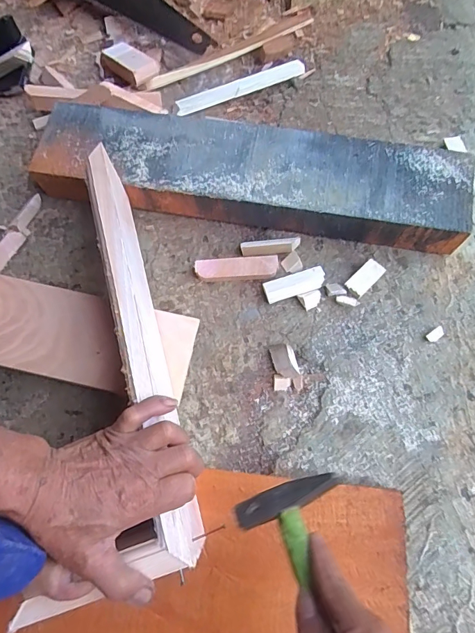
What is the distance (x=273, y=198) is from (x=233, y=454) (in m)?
0.323

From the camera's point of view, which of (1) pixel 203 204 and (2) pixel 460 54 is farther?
(2) pixel 460 54

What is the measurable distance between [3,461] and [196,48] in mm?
674

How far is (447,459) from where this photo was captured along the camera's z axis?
1.579 feet

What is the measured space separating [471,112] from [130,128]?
1.673ft

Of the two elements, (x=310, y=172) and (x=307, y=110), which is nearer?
(x=310, y=172)

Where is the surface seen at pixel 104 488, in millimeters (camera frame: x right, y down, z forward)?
(-102, 133, 319)

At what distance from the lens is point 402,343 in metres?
0.526

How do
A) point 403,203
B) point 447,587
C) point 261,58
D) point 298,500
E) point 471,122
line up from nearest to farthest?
1. point 298,500
2. point 447,587
3. point 403,203
4. point 471,122
5. point 261,58

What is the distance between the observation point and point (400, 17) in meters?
0.700

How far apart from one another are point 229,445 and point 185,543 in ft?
0.544

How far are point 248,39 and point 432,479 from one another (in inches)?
28.35

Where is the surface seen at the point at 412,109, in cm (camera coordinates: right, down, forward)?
(27.0, -31.9, 63.8)

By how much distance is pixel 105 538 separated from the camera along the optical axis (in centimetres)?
31.5

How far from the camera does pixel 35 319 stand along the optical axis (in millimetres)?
512

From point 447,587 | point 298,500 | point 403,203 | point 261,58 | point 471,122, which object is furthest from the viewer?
point 261,58

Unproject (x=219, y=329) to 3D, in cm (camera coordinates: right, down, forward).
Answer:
(-2.3, 1.7, 54.2)

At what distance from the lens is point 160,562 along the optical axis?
334mm

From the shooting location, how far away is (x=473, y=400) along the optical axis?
50.2 centimetres

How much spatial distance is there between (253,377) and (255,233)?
206 mm

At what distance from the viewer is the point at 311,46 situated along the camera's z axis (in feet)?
2.259

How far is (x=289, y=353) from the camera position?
0.515m

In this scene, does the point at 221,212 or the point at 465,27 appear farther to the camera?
the point at 465,27
